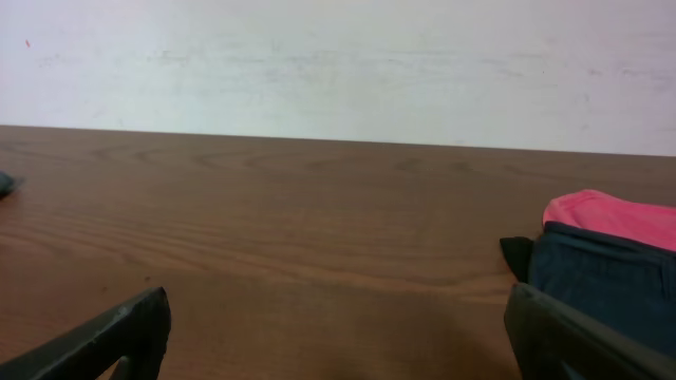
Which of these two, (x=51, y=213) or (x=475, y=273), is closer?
(x=475, y=273)

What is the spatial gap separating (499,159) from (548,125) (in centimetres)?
10.0

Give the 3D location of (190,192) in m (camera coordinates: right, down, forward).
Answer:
(-0.199, 0.006, 0.472)

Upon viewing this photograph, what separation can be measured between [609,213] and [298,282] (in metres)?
0.359

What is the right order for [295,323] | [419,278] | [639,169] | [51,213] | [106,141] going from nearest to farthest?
[295,323], [419,278], [51,213], [639,169], [106,141]

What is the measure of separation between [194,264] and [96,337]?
0.303m

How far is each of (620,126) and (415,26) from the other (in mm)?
355

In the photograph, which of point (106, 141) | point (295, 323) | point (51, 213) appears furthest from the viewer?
point (106, 141)

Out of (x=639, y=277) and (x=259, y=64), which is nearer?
(x=639, y=277)

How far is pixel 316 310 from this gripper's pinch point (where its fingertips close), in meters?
0.218

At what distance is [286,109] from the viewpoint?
1.970 ft

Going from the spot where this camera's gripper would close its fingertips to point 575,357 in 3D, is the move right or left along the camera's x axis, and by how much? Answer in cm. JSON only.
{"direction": "right", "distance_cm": 5.0}

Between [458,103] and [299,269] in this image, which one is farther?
[458,103]

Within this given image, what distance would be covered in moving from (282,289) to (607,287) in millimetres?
288

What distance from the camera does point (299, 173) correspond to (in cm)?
51.5

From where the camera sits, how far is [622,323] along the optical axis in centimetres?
26.3

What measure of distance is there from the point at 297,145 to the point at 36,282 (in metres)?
0.391

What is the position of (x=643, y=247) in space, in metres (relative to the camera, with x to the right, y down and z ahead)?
(0.296, 0.057, 0.326)

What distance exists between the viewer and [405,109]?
0.566 m

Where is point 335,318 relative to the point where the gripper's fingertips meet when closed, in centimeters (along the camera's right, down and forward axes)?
(0.1, 7.6, 19.8)

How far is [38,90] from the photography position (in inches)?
26.34

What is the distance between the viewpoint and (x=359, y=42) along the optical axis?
52.5 cm

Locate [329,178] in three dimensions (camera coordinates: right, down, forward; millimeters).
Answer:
(-9, -14, 497)

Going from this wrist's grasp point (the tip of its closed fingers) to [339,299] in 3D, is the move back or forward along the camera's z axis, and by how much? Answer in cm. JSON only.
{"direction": "forward", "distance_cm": 21.5}

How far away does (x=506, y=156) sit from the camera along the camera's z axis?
0.551 metres

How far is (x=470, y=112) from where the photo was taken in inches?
21.74

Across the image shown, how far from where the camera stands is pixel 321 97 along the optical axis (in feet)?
1.898
